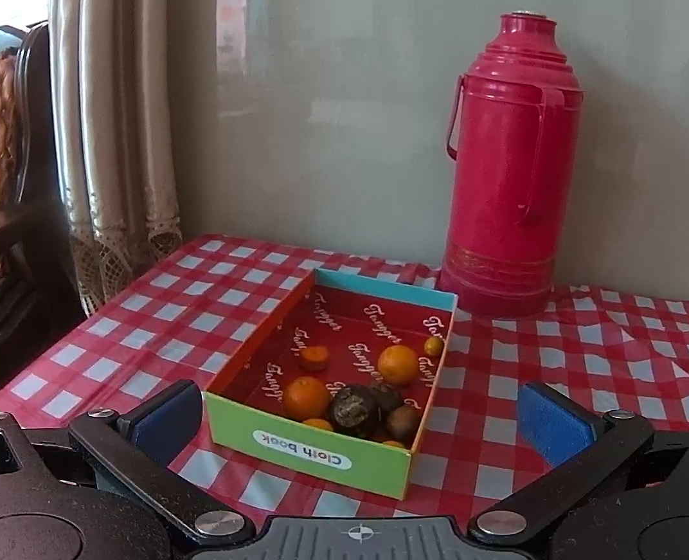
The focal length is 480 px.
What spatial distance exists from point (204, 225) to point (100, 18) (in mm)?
408

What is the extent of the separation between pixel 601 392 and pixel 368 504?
0.279m

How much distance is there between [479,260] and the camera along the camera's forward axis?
56.0 centimetres

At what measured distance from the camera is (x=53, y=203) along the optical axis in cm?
73.2

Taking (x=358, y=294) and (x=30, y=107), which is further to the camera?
(x=30, y=107)

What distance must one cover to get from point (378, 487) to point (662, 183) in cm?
57.7

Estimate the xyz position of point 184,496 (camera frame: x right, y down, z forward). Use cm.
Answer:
(-2.6, 3.5, 6.8)

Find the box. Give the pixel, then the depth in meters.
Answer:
[310,457], 0.341 meters

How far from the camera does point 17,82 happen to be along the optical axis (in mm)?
663

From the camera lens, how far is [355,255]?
76.7 centimetres

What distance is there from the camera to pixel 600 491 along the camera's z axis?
0.069m

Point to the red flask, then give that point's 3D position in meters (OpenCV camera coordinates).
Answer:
(509, 164), at (0.180, -0.125, 0.492)

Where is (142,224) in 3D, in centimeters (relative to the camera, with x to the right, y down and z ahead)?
(-34.5, -9.4, 76.4)

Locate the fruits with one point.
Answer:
(361,391)

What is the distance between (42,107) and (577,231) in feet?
2.998

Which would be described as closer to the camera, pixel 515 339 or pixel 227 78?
pixel 515 339

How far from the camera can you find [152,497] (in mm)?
67

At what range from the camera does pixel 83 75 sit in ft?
1.968

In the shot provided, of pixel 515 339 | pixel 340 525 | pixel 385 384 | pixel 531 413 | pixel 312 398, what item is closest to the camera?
pixel 340 525

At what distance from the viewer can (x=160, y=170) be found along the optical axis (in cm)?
73.2
